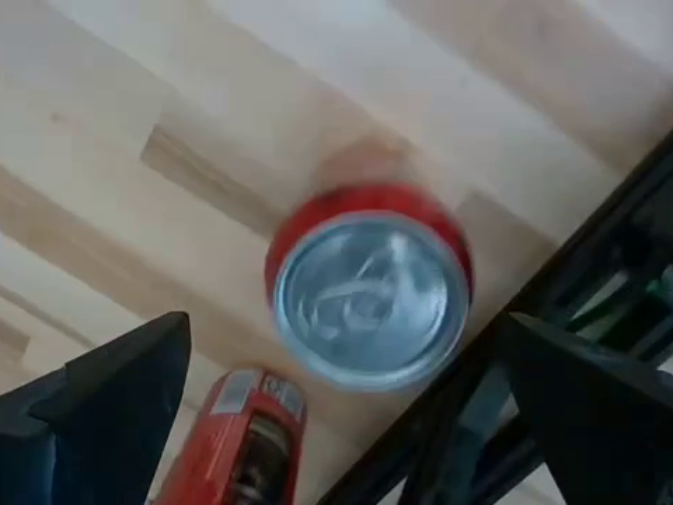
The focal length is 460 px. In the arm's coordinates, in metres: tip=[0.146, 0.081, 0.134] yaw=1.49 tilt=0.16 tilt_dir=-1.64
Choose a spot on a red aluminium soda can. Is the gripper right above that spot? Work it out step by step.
Red aluminium soda can: pixel (372, 292)
Going straight down, the gripper lands at: (349, 299)
Error right in the picture ≈ 0.006 m
Error up in the picture ≈ 0.002 m
Picture right, in the arm's axes = (cos(yaw), sin(yaw)) = (cos(1.49), sin(1.49)) = (0.081, 0.997)
Picture up, in the arm's axes = (-sin(yaw), cos(yaw)) = (-0.997, 0.081)
Move = error right · picture right + error up · picture up = 0.006 · (0.081, 0.997) + 0.002 · (-0.997, 0.081) = (-0.002, 0.006) m
Goal = tip + move = (0.146, 0.081) + (-0.002, 0.006) = (0.144, 0.087) m
Length of the move = √((-0.002)² + 0.006²) = 0.006 m
Lined up (within 0.02 m)? 0.006 < 0.02, so yes
